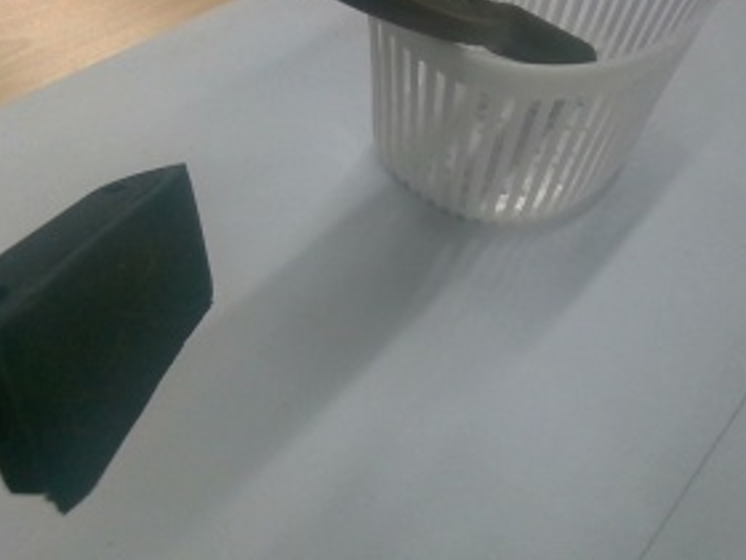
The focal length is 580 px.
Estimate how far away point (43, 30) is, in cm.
29.8
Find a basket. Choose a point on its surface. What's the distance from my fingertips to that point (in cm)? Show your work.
Where the fingertips would meet: pixel (481, 215), depth ≈ 10.8 cm
Basket: pixel (504, 134), depth ≈ 18.4 cm
Ahead = object depth - fingertip depth = 18.4 - 10.8 = 7.6 cm
Right of the fingertips ≈ 1.1 cm
Down from the fingertips ≈ -2.9 cm
Total distance = √(ahead² + right² + down²) = √(7.6² + 1.1² + (-2.9)²) = 8.2 cm
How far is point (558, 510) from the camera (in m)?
0.188
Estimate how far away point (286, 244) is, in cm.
22.7
